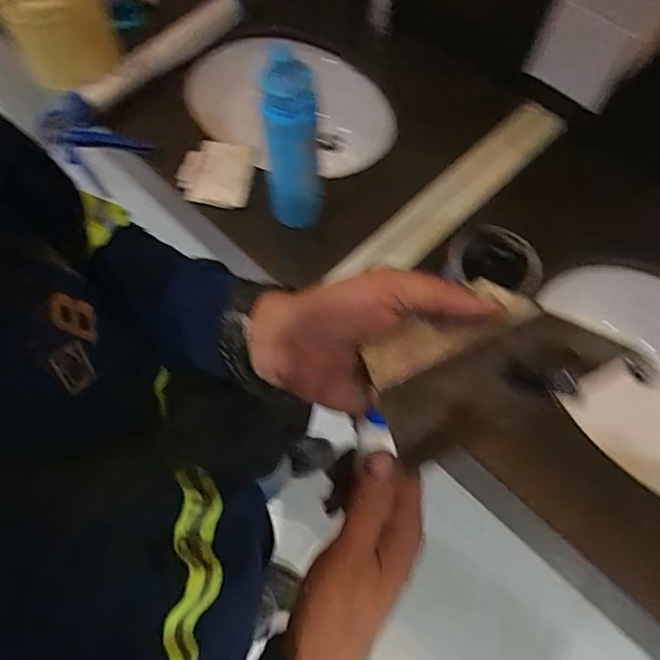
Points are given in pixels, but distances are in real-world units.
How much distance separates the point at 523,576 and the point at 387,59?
1346 mm

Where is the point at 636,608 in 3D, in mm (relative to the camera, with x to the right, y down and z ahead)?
(444, 403, 726)

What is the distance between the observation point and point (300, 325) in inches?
11.11

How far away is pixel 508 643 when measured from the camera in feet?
4.275

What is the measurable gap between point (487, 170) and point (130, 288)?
734 millimetres

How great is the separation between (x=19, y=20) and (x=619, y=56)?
0.907m

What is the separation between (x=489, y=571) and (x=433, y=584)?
0.154 m

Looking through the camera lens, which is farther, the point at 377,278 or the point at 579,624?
the point at 579,624

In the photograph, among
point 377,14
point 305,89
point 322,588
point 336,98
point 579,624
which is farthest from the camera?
point 579,624

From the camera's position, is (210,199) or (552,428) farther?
(210,199)

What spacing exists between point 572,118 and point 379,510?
0.874 m

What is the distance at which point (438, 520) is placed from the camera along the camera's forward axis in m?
1.401

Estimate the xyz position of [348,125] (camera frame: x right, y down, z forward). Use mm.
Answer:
(43, -463, 1132)

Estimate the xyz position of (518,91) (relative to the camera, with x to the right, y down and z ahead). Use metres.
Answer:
(0.397, -0.503, 1.055)

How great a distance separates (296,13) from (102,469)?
4.050ft

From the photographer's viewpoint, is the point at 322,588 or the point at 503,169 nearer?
the point at 322,588

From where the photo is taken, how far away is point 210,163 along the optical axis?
0.853 metres

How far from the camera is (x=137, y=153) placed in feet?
2.828

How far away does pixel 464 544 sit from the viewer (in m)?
1.378

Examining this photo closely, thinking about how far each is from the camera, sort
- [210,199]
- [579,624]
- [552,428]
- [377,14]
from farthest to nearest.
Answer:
[579,624]
[377,14]
[210,199]
[552,428]

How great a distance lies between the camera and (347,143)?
3.813ft

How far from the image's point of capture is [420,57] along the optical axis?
1124 millimetres

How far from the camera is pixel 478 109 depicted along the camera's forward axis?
1.147 metres
